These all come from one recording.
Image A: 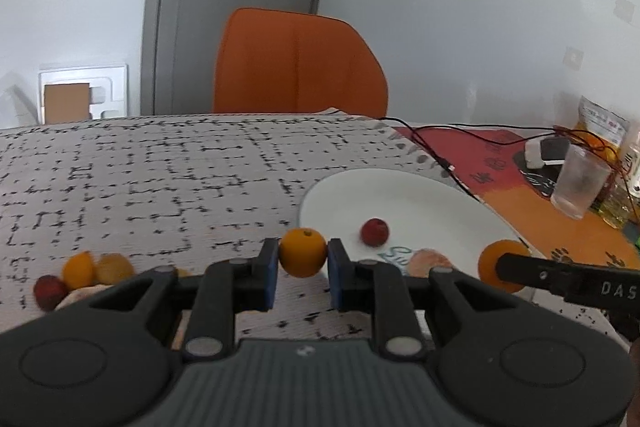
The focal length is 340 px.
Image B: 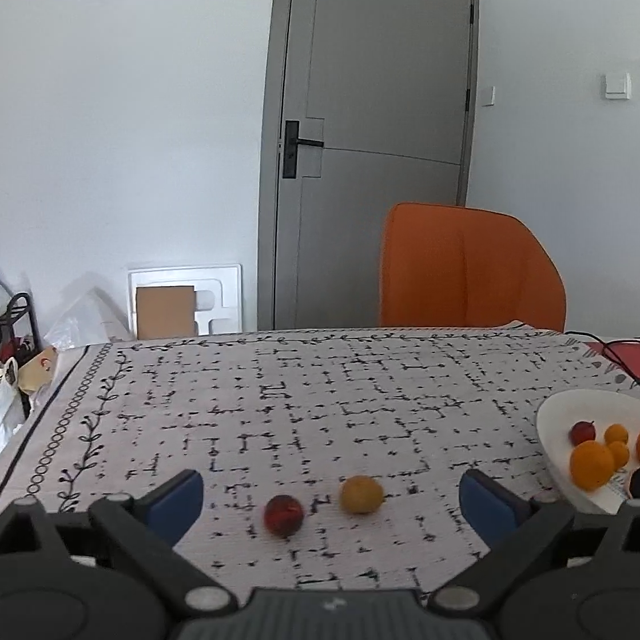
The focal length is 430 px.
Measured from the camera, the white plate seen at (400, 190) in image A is 337 mm away.
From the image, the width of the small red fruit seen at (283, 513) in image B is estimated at 25 mm.
